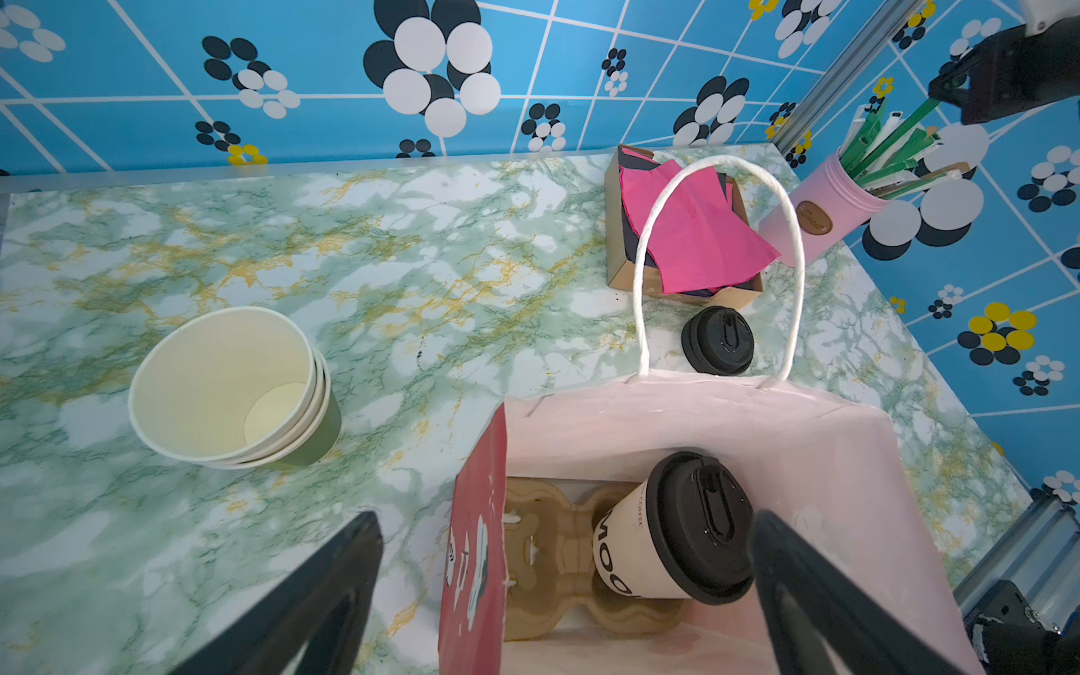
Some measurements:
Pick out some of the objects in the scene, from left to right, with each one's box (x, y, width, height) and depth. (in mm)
- white paper bowl: [128, 307, 190, 155], 270 mm
- paper coffee cup: [200, 350, 141, 120], 272 mm
- cardboard box: [439, 371, 543, 304], 219 mm
- cardboard cup holder: [503, 478, 187, 163], 325 mm
- paper coffee cup: [593, 451, 160, 154], 237 mm
- cardboard box: [605, 145, 158, 164], 486 mm
- pink napkin: [620, 160, 160, 134], 522 mm
- black plastic lid: [646, 451, 107, 154], 248 mm
- black plastic lid: [683, 307, 71, 69], 473 mm
- pink cup: [758, 154, 131, 113], 548 mm

